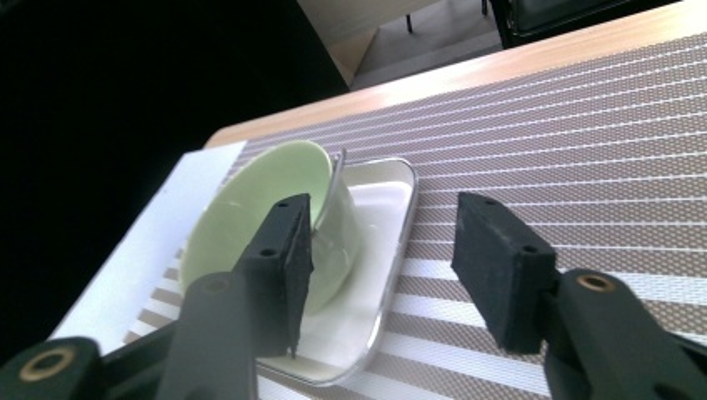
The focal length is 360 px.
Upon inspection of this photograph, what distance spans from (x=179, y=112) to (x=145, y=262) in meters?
1.143

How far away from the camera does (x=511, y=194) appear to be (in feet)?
0.684

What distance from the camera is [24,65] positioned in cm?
102.8

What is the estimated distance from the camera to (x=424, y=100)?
310 millimetres

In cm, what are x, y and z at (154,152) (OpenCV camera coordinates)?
(-72.3, -16.8, 131.4)

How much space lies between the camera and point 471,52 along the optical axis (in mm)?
1512

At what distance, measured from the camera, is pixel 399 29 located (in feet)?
6.624

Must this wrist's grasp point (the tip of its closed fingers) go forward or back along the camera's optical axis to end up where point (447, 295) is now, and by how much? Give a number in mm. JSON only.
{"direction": "forward", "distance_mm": 81}

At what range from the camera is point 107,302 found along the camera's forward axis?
16.31 inches

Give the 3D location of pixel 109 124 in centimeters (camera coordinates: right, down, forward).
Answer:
(-81.2, -24.8, 119.9)

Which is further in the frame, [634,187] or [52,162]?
[52,162]

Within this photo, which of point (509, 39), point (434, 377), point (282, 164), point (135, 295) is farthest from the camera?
point (509, 39)

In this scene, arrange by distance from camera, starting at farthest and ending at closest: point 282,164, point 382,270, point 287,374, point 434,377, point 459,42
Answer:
point 459,42 > point 282,164 > point 382,270 > point 287,374 > point 434,377

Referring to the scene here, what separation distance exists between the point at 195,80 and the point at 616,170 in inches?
61.59

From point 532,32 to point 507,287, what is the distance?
0.813 meters

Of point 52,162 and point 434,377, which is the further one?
point 52,162

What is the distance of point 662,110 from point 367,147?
19.6 centimetres

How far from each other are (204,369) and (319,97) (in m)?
1.619

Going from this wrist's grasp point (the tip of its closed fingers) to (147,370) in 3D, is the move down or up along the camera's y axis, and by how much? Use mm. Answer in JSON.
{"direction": "down", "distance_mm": 23}

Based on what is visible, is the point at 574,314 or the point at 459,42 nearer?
the point at 574,314

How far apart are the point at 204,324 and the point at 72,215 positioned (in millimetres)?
1331

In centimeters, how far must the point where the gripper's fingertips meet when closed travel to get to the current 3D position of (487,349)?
9.9

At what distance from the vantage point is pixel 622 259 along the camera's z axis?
0.158 meters

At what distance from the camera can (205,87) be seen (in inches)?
58.94

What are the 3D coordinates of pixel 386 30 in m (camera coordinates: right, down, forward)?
(0.192, -0.969, 2.087)

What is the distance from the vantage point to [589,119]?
21.0cm

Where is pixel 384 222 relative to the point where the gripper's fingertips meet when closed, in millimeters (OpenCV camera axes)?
(13, 10, 134)
